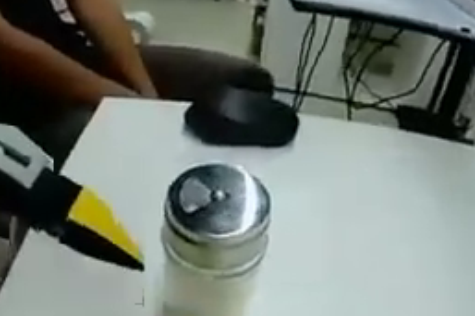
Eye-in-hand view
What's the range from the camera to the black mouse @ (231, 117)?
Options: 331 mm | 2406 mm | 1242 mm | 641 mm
331 mm

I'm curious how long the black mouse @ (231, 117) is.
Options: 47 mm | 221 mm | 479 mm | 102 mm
102 mm

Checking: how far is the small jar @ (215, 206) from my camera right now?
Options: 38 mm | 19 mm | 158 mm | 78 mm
158 mm

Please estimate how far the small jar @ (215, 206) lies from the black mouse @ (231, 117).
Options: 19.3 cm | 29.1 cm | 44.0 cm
19.3 cm

